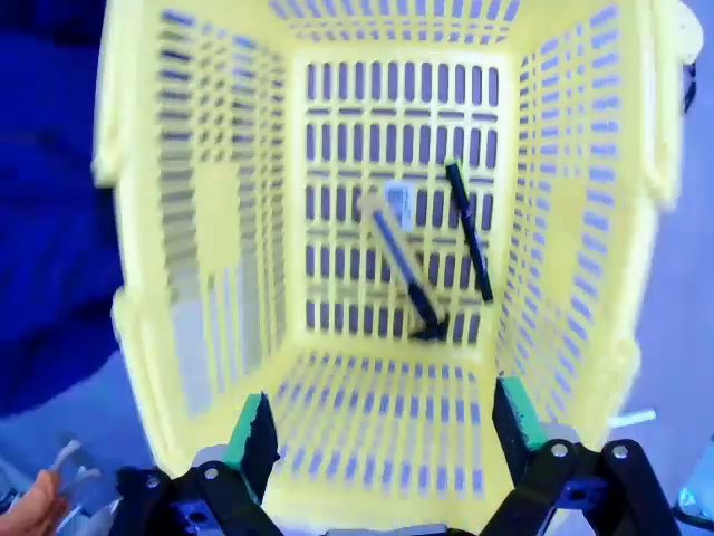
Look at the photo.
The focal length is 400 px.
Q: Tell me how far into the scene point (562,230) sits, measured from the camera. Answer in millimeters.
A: 222
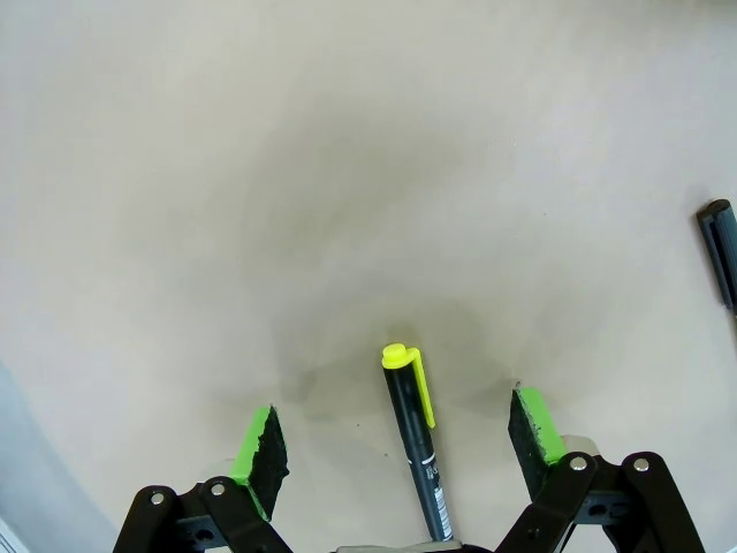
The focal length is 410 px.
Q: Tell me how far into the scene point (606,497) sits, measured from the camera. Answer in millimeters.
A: 87
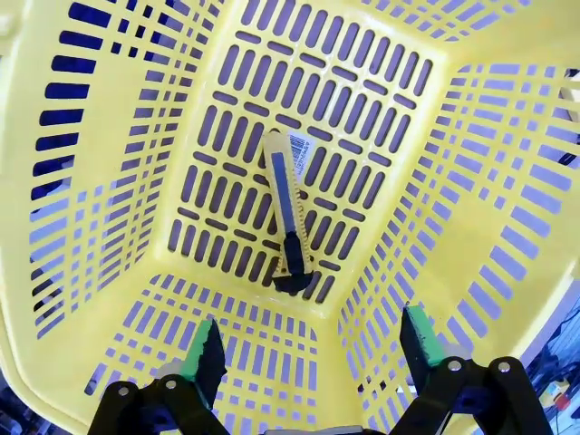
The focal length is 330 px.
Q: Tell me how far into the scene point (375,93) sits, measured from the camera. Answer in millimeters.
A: 248
